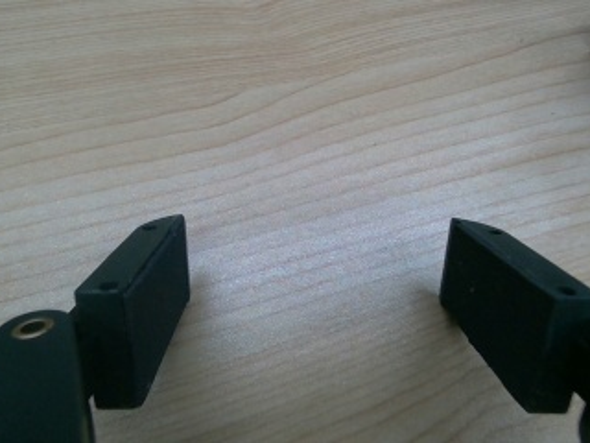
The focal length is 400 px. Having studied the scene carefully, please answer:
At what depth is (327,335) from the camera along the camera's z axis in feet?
0.337

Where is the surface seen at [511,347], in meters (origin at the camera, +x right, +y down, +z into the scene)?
(0.039, 0.023, 0.074)

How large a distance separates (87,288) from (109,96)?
0.100 meters

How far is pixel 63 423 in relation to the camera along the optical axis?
4.2 cm

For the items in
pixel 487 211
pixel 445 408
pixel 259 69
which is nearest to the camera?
pixel 445 408

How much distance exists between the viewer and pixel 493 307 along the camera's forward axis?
7.8 centimetres

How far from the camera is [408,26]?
164 millimetres

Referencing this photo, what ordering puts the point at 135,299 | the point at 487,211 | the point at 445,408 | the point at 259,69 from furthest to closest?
the point at 259,69 → the point at 487,211 → the point at 445,408 → the point at 135,299

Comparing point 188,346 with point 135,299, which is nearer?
point 135,299

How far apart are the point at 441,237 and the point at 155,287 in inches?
3.29

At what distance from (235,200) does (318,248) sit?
2.9 cm

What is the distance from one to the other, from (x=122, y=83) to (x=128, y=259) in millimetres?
96

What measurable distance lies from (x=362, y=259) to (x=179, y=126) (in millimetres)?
74

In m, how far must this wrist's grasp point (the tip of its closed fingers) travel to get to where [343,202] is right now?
0.018

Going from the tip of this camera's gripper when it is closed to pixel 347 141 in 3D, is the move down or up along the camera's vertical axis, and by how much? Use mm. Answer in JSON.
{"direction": "up", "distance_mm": 33}

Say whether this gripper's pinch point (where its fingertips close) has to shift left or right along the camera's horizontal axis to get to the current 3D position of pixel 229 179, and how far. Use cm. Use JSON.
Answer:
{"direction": "left", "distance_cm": 2.6}

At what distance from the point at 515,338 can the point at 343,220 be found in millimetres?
57

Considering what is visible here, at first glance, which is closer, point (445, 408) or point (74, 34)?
point (445, 408)

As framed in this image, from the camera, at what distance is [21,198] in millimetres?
116

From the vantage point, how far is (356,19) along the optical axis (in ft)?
0.541

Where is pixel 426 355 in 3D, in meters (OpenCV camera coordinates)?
(0.033, 0.034, 0.102)

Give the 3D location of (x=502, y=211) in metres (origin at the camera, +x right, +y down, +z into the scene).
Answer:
(0.063, -0.003, 0.124)

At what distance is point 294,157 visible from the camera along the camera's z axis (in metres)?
0.129

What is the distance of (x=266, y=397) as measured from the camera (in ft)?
0.311

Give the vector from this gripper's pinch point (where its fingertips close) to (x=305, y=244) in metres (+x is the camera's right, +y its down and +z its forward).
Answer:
(-0.003, 0.000, 0.002)

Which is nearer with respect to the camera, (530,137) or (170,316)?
(170,316)

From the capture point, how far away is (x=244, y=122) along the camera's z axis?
13.5cm
